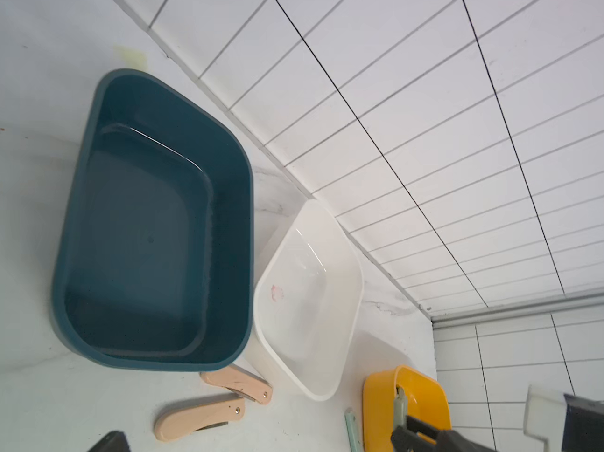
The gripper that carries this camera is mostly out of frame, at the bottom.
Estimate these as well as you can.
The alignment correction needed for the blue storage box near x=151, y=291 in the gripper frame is 12 cm left and 7 cm down.
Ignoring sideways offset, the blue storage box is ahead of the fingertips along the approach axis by 20 cm.
